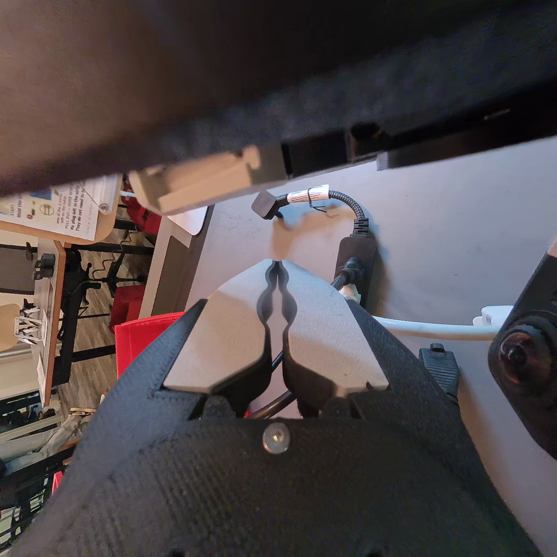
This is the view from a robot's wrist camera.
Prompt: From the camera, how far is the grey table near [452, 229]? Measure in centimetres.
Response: 22.7 centimetres

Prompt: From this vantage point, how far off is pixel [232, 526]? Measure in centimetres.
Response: 3.9 centimetres

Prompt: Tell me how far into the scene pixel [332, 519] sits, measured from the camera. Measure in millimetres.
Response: 40 millimetres

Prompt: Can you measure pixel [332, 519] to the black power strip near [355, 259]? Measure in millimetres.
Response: 225 millimetres

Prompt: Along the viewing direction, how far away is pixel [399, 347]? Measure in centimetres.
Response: 7.5 centimetres

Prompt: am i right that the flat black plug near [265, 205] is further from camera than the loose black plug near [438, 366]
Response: yes

